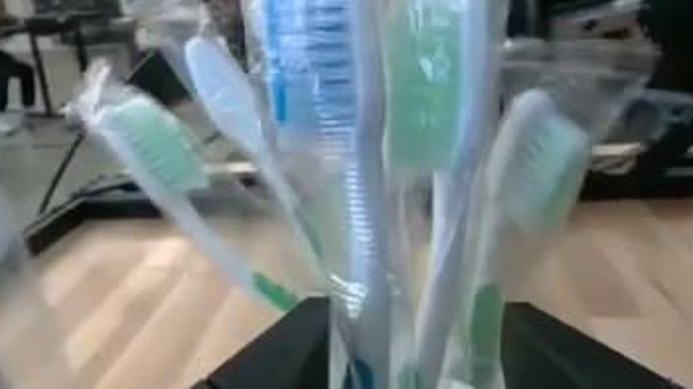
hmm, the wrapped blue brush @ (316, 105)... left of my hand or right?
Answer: left
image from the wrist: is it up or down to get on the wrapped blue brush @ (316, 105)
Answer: up
